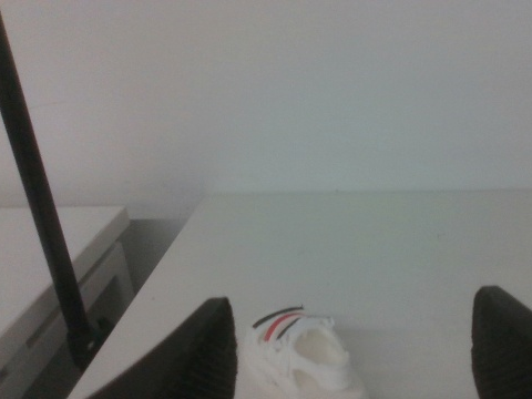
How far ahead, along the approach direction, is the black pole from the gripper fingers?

30.8 cm

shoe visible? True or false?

True

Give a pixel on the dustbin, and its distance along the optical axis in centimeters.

I don't see any dustbin in this image.

